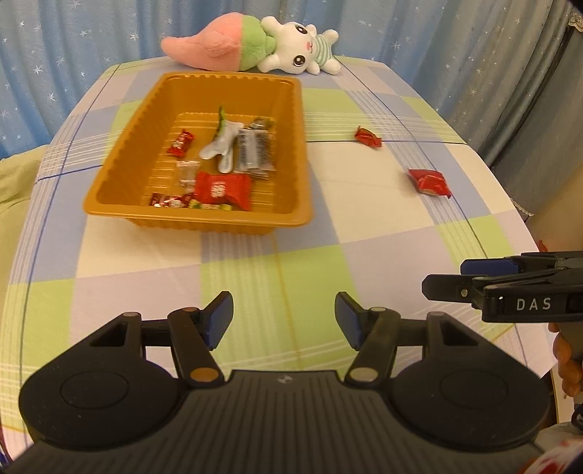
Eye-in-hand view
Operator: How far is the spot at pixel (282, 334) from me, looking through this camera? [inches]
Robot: 8.9 inches
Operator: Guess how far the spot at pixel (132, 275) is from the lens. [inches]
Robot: 9.3 inches
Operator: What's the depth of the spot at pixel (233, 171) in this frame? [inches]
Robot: 12.6 inches
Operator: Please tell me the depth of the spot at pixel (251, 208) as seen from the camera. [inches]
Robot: 11.8 inches
